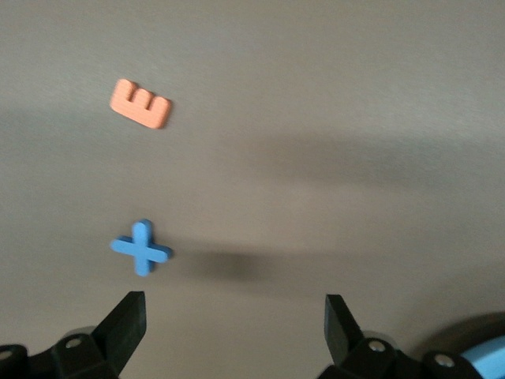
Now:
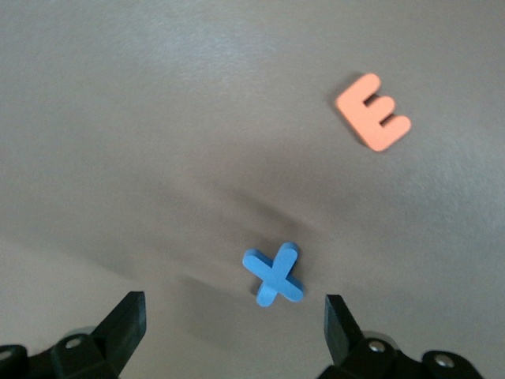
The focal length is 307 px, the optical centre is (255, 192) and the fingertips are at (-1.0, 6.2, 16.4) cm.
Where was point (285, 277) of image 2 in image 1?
[146, 246]
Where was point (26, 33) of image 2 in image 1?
out of view
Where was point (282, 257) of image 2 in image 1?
[136, 231]
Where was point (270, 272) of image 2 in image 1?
[134, 247]
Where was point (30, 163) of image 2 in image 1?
out of view
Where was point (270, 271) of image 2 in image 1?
[134, 246]
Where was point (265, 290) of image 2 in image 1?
[138, 262]
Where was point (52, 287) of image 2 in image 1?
out of view
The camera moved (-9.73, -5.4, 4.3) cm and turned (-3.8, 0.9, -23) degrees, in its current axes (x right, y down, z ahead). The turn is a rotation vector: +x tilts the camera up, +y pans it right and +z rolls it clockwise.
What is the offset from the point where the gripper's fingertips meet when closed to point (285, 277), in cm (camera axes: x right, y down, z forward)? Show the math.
Match in image 1: (146, 246)
Lens distortion: small
Without the rotation = (146, 246) rotated by (3.8, -0.9, 23) degrees = (133, 178)
Disparity in x = 133 − 285 = -152 px
Pixels from centre = 133 − 255 = -122 px
Depth = (focal length × move right − pixels from centre × move ahead) / disparity = (307 × (-9.73) − (-122) × 4.3) / (-152) = (-2987.11 − (-524.6)) / (-152) = -2462.51 / (-152) = 16.2 cm
Right of the camera = (x − centre x) × depth / focal length = (285 − 255) × 16.2 / 307 = 1.6 cm
Down from the camera = (y − centre y) × depth / focal length = (277 − 192) × 16.2 / 307 = 4.5 cm
From the fingertips = (right, down, depth) − fingertips = (1.6, 4.5, 16.2) − (-1.0, 6.2, 16.4) = (2.6, -1.7, -0.2) cm
If I closed now, would that point be between the fingertips? maybe
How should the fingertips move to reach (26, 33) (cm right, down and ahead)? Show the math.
Match in image 1: out of view, so can't triangulate
Depth by eye ≈ 14.9 cm
Right of the camera = (x − centre x) × depth / focal length = (26 − 255) × 14.9 / 307 = -11.1 cm
Down from the camera = (y − centre y) × depth / focal length = (33 − 192) × 14.9 / 307 = -7.7 cm
From the fingertips = (right, down, depth) − fingertips = (-11.1, -7.7, 14.9) − (-1.0, 6.2, 16.4) = (-10.1, -13.9, -1.5) cm
If I closed now, would that point be between the fingertips? no
